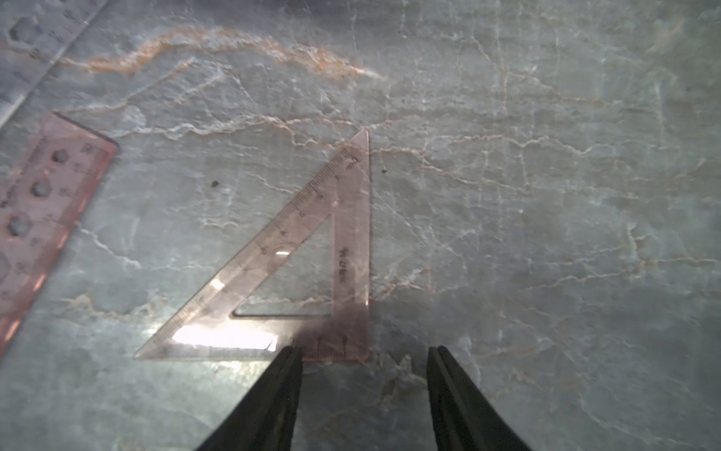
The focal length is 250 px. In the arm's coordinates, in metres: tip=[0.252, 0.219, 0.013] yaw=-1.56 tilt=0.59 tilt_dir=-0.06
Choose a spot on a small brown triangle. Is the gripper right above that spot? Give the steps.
Small brown triangle: pixel (353, 241)
Spot straight below the gripper: (361, 358)
Offset right in the image: about -0.004 m
Offset up in the image: about 0.043 m
Image right, in the arm's axes = (cos(yaw), sin(yaw)) = (cos(-1.56), sin(-1.56)) = (0.011, -1.000)
Image up, in the arm's axes = (-sin(yaw), cos(yaw)) = (1.000, 0.011)
Move = offset right * image right + offset up * image up = -0.004 * (0.011, -1.000) + 0.043 * (1.000, 0.011) = (0.043, 0.004) m
Goal = tip + move = (0.252, 0.219) + (0.043, 0.004) = (0.295, 0.223) m
Length of the move = sqrt(0.043^2 + 0.004^2) = 0.043 m
Lined up (within 0.02 m)? 0.043 >= 0.02, so no
